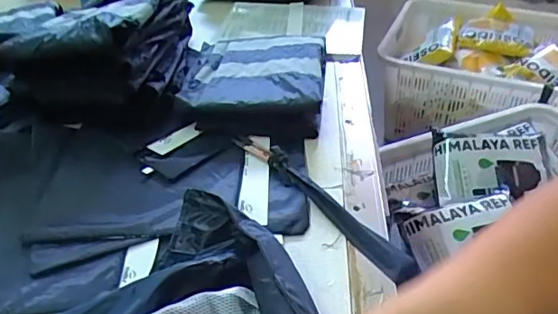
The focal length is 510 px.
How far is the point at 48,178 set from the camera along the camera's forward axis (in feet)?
2.261

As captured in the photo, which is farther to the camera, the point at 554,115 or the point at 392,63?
the point at 392,63

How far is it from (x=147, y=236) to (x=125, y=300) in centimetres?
12.9

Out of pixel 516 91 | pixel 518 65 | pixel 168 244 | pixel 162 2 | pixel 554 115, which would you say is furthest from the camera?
pixel 518 65

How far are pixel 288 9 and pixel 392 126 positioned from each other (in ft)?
3.766

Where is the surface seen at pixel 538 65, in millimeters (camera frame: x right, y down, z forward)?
(1095, -387, 2141)

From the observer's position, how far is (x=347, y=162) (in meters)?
0.726

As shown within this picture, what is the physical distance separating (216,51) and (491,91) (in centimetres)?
140.1

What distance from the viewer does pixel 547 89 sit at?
6.151 ft

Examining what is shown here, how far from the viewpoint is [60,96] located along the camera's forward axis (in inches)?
28.77

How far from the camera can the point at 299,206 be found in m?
0.642

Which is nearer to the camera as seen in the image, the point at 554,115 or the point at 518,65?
the point at 554,115

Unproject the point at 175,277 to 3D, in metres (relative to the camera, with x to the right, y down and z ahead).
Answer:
(-0.102, 0.119, 0.501)

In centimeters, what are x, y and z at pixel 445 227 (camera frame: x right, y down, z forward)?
(40.0, 17.0, 121.9)

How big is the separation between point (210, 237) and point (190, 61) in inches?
17.50

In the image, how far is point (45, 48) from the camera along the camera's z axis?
708 millimetres

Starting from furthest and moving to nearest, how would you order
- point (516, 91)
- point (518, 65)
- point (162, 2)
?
point (518, 65), point (516, 91), point (162, 2)

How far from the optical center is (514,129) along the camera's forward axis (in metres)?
1.610

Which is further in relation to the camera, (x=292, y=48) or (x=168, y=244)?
(x=292, y=48)

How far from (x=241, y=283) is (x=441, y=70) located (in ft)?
5.723

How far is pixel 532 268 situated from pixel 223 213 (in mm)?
347

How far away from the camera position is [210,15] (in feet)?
3.875

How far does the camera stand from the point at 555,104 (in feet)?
5.985
